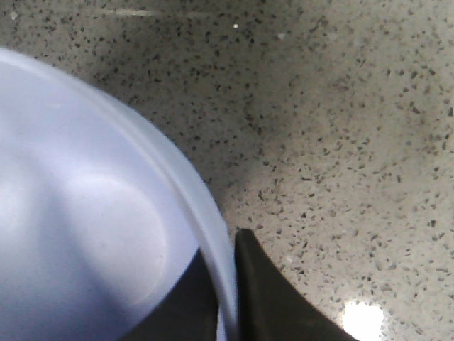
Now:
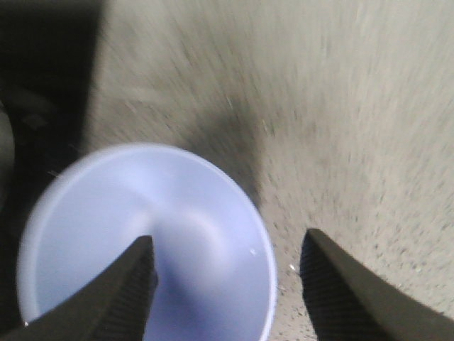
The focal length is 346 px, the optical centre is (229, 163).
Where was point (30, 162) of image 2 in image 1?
out of view
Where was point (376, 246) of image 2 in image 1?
[432, 222]
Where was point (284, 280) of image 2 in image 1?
hidden
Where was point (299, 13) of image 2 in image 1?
out of view
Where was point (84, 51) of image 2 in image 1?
out of view
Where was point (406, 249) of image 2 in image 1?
out of view
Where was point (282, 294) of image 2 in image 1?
hidden
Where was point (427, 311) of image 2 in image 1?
on the gripper
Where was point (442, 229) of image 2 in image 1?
out of view
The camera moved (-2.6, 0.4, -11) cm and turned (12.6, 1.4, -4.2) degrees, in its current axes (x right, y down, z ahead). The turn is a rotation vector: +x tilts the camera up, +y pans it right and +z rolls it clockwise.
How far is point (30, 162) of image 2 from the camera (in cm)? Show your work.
Same point in image 1: out of view, so can't triangulate
Estimated depth ≈ 29.2 cm
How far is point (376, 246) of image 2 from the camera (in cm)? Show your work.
Same point in image 1: (432, 222)
Lens distortion: small
Corrected for the turn = (432, 222) rotated by (-12.6, -1.4, 4.2) degrees = (426, 319)
Parallax in y = 319 - 246 = 73 px
Pixels from centre = 319 - 163 = 156 px
Depth = (focal length * move down - pixels from centre * move ahead) / parallax = (346 * 0.4 - 156 * (-11)) / 73 = (138.4 - (-1716)) / 73 = 1854.4 / 73 = 25.4 cm
